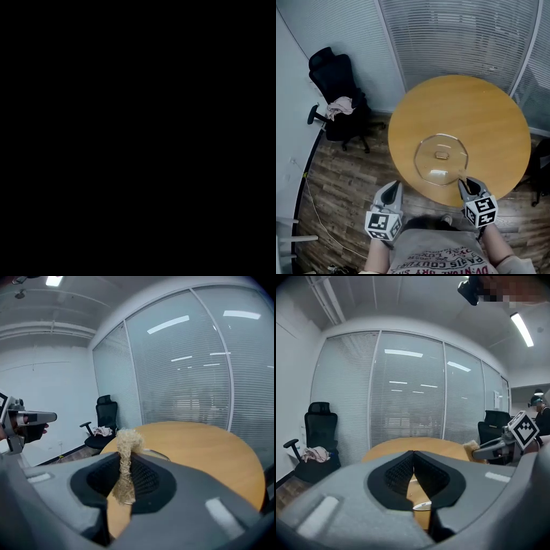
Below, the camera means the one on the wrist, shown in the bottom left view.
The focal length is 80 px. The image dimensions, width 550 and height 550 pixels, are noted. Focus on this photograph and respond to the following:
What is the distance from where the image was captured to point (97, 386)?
1.719 meters

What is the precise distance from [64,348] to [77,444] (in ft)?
7.910

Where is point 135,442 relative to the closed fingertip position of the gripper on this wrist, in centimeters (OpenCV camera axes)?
(1.9, -1.3, 0.1)

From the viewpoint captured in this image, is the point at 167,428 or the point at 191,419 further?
the point at 191,419

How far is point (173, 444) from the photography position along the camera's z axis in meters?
0.494

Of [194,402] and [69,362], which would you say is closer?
[194,402]

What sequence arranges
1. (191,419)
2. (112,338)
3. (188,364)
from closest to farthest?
(188,364) < (191,419) < (112,338)

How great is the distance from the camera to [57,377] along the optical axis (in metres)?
1.168

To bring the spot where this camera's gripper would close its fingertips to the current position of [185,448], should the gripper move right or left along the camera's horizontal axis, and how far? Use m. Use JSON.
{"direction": "right", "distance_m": 0.317}

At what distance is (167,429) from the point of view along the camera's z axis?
73.2 centimetres

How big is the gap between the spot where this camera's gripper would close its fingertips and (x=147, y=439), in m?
0.532

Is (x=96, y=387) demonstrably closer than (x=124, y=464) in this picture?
No

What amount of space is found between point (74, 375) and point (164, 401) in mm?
1990

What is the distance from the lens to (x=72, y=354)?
1.356 m

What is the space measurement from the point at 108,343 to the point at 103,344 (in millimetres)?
174

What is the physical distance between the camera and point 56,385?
1.183 metres

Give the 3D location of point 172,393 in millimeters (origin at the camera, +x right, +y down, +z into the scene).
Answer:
(421, -224, 899)

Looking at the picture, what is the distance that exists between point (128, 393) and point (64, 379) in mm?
1511

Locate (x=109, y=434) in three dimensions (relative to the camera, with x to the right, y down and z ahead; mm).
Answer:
(-480, 383, 1371)

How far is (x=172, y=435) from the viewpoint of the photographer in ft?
2.027

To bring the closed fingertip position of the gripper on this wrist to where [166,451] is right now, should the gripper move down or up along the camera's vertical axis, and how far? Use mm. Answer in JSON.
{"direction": "down", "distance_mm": 171}

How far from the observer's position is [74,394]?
1.497 m

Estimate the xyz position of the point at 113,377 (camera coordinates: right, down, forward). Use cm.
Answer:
(-42.7, -65.0, 137.3)

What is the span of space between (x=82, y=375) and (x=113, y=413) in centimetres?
130.4

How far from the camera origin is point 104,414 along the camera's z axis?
59.61 inches

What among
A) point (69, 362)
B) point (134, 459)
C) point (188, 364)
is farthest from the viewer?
point (69, 362)

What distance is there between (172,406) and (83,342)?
2709mm
